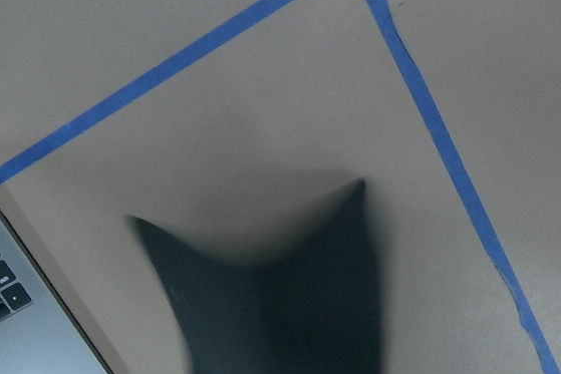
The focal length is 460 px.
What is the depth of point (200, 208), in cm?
30.3
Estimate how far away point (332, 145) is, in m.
0.286
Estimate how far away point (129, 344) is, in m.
0.333
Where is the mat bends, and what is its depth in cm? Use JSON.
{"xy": [290, 321], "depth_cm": 31.8}
